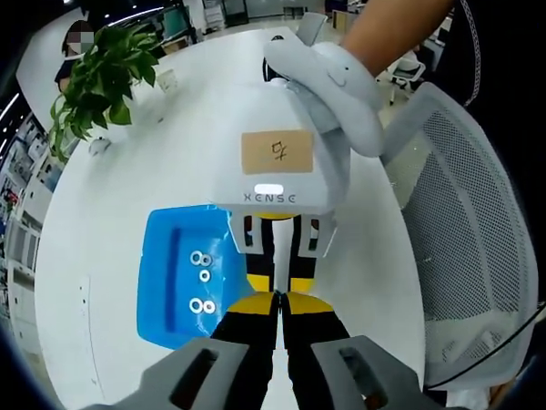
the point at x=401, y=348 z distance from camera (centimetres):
14.9
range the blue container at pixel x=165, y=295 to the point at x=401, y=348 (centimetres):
31.8
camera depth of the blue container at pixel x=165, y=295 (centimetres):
20.9
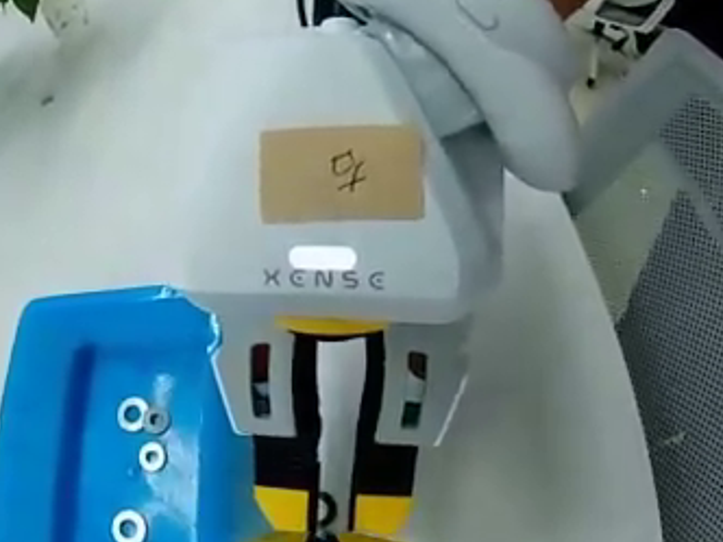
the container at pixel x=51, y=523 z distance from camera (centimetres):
17.7
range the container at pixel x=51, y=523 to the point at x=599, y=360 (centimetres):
33.1
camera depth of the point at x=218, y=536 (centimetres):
16.8
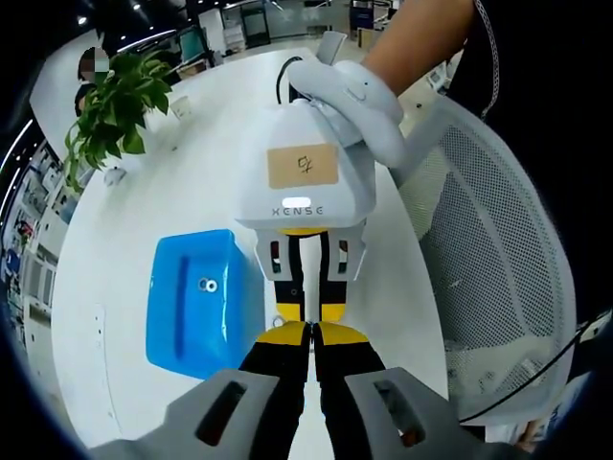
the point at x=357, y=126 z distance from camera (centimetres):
6.6
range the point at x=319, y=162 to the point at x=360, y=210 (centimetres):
2.4
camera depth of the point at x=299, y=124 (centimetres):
7.0
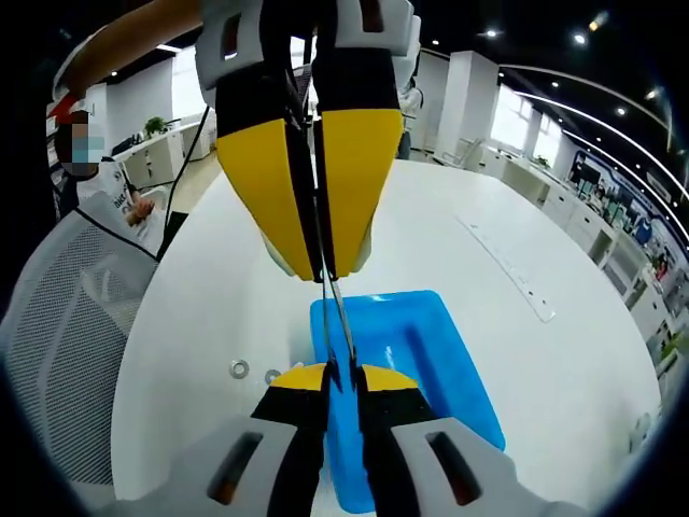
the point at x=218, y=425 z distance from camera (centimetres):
13.3
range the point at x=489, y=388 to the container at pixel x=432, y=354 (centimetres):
8.2
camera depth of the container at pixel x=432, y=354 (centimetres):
19.8
